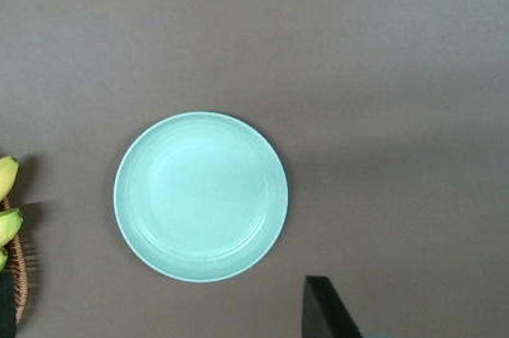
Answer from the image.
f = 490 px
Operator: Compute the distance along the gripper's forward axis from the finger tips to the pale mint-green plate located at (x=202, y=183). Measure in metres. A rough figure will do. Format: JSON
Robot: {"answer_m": 0.41}
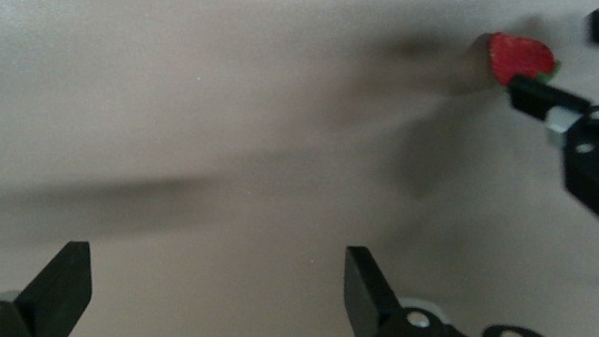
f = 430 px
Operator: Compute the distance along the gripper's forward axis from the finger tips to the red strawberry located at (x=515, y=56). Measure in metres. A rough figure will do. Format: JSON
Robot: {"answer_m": 0.08}
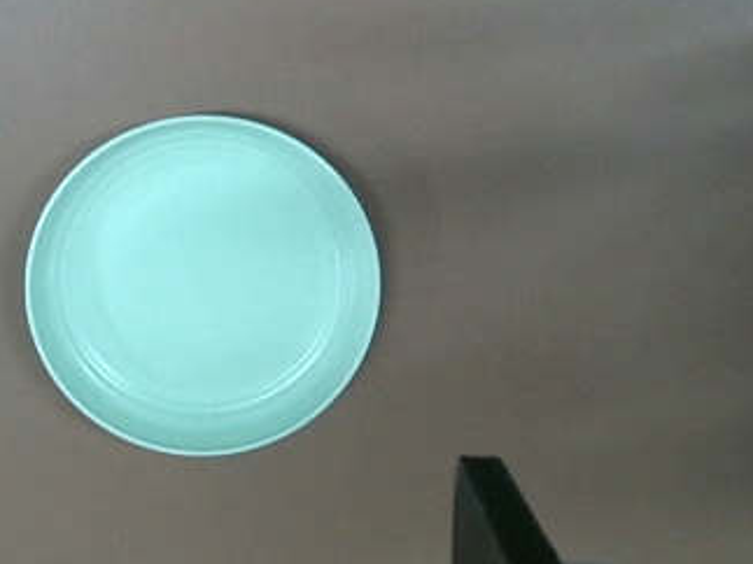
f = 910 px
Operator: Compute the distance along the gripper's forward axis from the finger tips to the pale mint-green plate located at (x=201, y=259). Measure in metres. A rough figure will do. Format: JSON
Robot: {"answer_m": 0.36}
